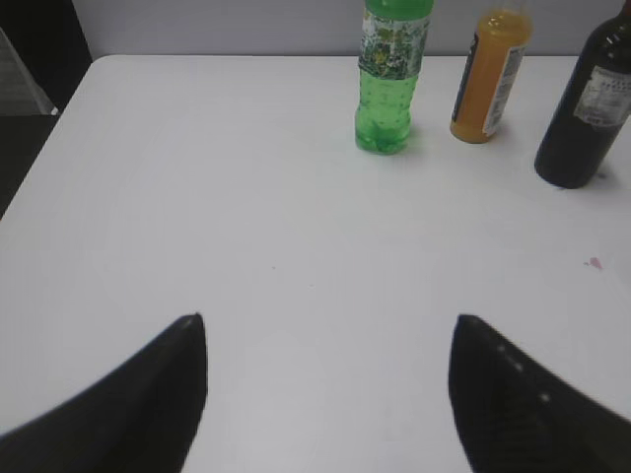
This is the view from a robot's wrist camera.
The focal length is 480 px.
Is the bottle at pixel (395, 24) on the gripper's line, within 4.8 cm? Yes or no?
No
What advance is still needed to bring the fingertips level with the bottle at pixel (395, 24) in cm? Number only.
36.4
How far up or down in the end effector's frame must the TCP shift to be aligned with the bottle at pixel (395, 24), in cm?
up: 8.6
